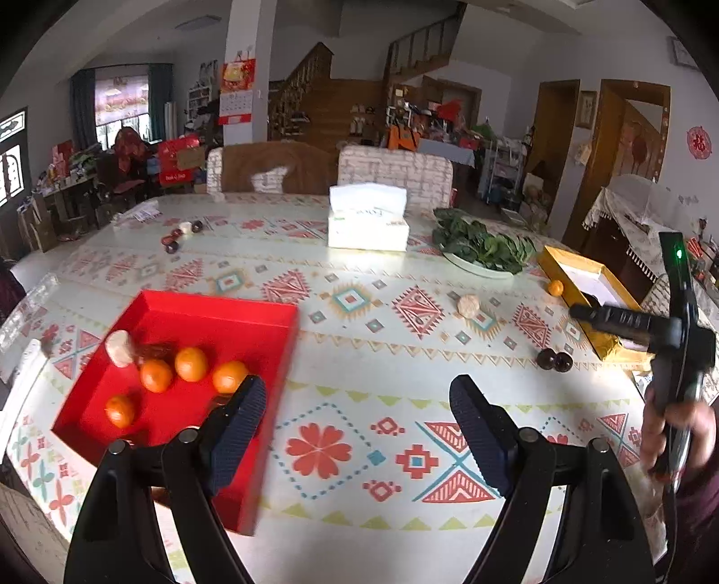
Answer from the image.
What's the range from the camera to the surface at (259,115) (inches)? 81.6
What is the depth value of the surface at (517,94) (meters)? 2.957
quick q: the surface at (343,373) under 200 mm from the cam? No
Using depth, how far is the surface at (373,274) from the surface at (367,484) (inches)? 11.9
